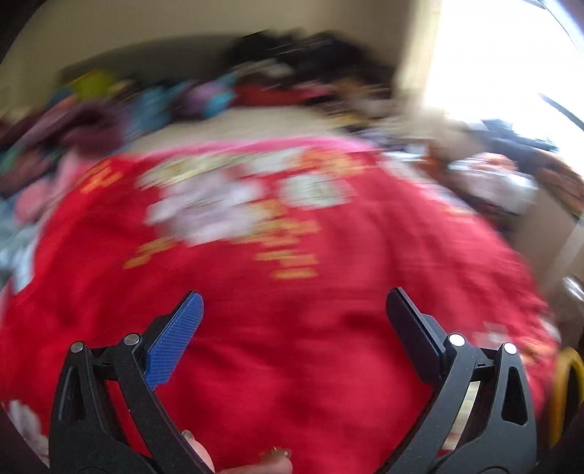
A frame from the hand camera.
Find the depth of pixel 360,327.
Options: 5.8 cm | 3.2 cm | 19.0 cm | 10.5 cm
19.0 cm
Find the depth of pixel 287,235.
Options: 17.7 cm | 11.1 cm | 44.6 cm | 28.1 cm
28.1 cm
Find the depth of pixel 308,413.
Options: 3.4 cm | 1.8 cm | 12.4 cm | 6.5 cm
12.4 cm
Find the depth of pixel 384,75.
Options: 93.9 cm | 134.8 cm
134.8 cm
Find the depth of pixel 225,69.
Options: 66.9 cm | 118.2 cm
118.2 cm
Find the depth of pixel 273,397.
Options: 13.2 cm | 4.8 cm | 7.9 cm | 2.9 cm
13.2 cm
